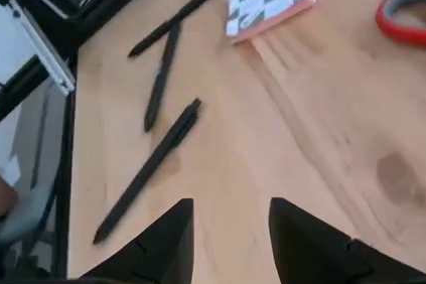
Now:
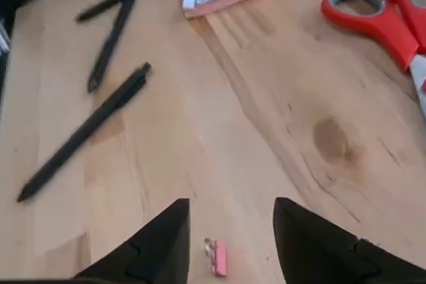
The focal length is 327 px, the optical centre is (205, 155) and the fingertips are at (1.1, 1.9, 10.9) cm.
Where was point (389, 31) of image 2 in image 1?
out of view
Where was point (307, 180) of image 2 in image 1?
[373, 226]
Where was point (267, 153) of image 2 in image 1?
[326, 195]
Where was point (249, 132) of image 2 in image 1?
[305, 170]
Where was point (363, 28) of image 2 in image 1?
out of view
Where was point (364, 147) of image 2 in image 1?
out of view
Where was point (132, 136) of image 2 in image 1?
[190, 176]
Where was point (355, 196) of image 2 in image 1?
out of view
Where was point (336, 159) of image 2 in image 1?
[404, 201]
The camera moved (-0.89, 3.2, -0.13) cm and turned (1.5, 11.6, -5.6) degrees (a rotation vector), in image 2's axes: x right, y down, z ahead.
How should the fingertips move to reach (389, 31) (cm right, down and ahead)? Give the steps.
Match in image 1: out of view, so can't triangulate
Depth ≈ 18.9 cm
Right of the camera = (x - centre x) · depth / focal length = (389 - 205) · 18.9 / 327 = 10.6 cm
Down from the camera = (y - centre y) · depth / focal length = (31 - 155) · 18.9 / 327 = -7.2 cm
From the fingertips = (right, down, depth) - fingertips = (10.6, -7.2, 18.9) - (1.1, 1.9, 10.9) = (9.5, -9.1, 8.0) cm
Is that point where the fingertips would close? no
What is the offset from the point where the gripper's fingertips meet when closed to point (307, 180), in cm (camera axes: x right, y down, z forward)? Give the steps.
Match in image 1: (373, 226)
Lens distortion: small
Corrected for the turn = (373, 226) rotated by (-1.5, -11.6, 5.6) degrees = (290, 241)
Disparity in y = 241 - 180 = 61 px
Pixels from centre = 241 - 155 = 86 px
Depth = (focal length · move down - pixels from centre · move ahead) / disparity = (327 · 3.2 - 86 · (-0.13)) / 61 = (1046.4 - (-11.18)) / 61 = 1057.58 / 61 = 17.3 cm
Right of the camera = (x - centre x) · depth / focal length = (307 - 205) · 17.3 / 327 = 5.4 cm
Down from the camera = (y - centre y) · depth / focal length = (180 - 155) · 17.3 / 327 = 1.3 cm
From the fingertips = (right, down, depth) - fingertips = (5.4, 1.3, 17.3) - (1.1, 1.9, 10.9) = (4.3, -0.6, 6.4) cm
Is that point where the fingertips would close? no
